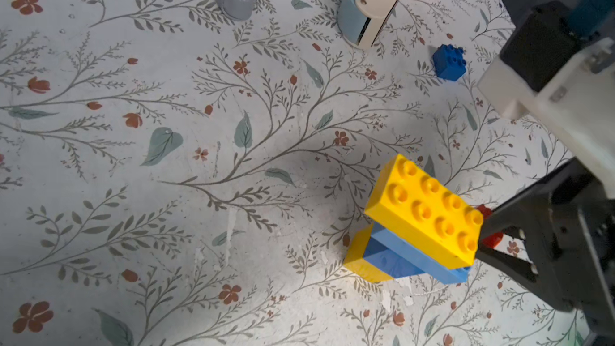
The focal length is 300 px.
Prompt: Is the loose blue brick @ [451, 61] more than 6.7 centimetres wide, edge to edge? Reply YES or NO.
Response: NO

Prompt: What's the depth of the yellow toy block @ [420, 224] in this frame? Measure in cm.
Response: Its depth is about 15.8 centimetres.

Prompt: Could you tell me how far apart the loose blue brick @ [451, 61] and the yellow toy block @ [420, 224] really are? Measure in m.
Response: 0.285 metres or so.

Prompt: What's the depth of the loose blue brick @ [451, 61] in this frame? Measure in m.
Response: 0.366 metres.

